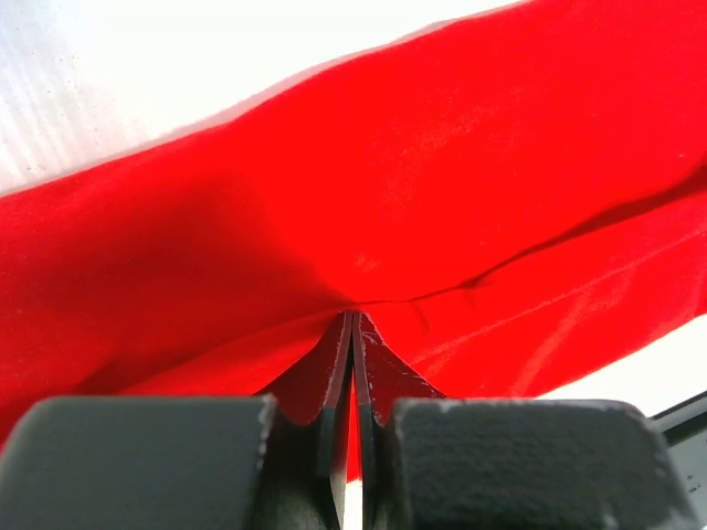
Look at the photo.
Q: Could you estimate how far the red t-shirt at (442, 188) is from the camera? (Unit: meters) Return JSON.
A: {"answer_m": 0.160}
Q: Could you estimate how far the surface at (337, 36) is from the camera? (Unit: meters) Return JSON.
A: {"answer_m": 0.122}
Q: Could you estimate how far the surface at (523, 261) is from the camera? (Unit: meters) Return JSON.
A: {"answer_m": 0.188}
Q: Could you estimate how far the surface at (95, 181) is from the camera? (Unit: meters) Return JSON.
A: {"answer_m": 0.115}
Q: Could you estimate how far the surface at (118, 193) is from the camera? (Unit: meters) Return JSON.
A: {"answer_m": 0.118}
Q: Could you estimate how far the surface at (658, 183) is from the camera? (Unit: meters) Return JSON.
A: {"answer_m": 0.195}
